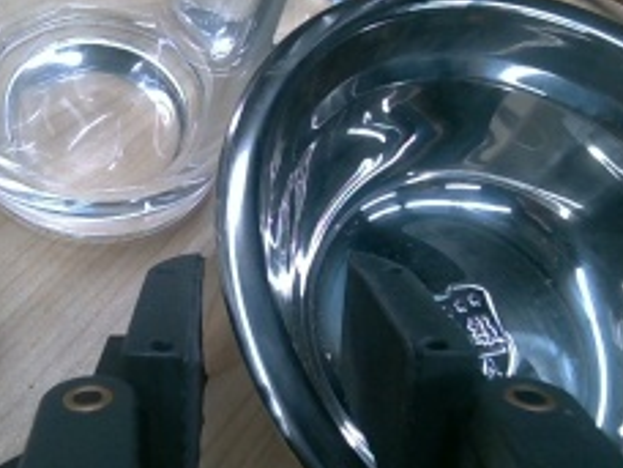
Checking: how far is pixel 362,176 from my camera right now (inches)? The depth is 5 in.
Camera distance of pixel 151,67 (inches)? Close to 6 in.
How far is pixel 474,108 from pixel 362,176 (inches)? Close to 1 in.
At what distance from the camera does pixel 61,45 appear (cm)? The camera is 15 cm from pixel 61,45.
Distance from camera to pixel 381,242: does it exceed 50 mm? yes
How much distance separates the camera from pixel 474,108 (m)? It's about 0.13 m away.
